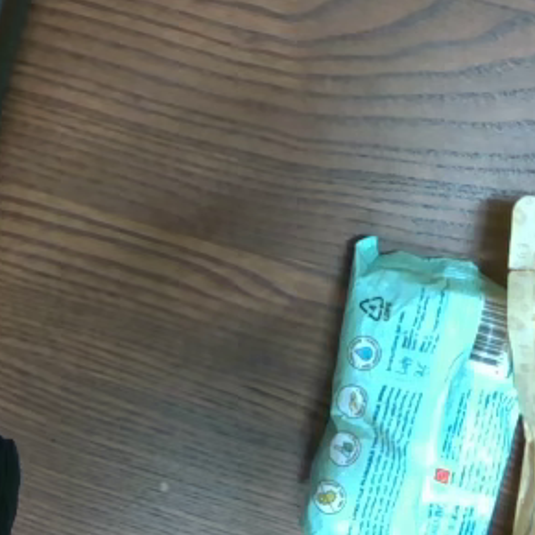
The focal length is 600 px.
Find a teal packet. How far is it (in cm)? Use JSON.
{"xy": [414, 452], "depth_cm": 22.6}
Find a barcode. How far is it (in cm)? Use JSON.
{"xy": [487, 351], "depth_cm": 22.7}
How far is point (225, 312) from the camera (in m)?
0.255
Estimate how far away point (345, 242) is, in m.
0.249
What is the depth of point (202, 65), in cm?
24.6
